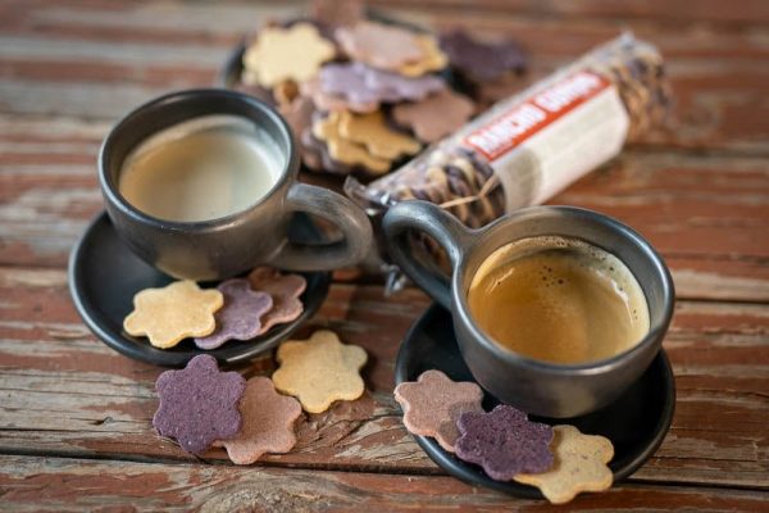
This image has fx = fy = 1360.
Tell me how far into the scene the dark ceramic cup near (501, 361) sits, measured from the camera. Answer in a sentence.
The camera sees the dark ceramic cup near (501, 361) at a depth of 51.6 cm.
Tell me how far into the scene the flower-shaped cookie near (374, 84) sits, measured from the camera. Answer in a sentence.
The camera sees the flower-shaped cookie near (374, 84) at a depth of 68.2 cm.
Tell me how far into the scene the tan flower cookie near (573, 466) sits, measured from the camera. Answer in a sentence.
The camera sees the tan flower cookie near (573, 466) at a depth of 53.8 cm.
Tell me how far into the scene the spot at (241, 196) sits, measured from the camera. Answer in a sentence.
The camera sees the spot at (241, 196) at a depth of 61.3 cm.
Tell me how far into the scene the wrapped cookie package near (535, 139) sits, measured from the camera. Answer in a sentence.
The camera sees the wrapped cookie package near (535, 139) at a depth of 63.8 cm.
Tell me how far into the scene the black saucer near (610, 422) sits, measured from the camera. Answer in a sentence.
The camera sees the black saucer near (610, 422) at a depth of 55.6 cm.
